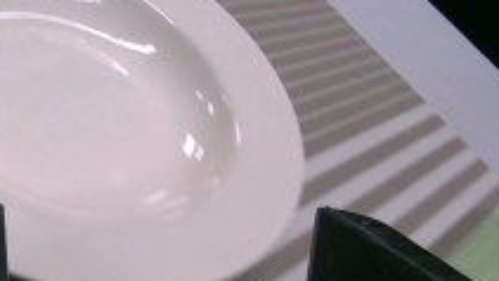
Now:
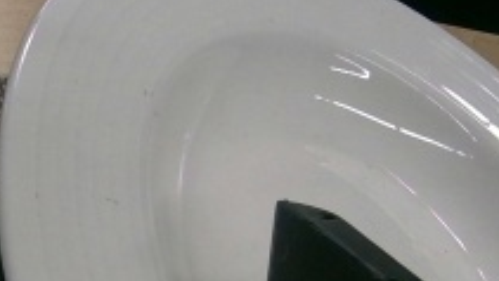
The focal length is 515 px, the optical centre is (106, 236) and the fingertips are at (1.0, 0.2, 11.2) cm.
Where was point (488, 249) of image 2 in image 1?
[150, 69]
